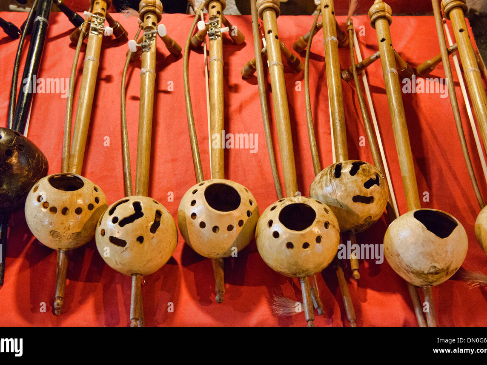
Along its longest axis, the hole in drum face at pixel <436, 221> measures 0.070m.
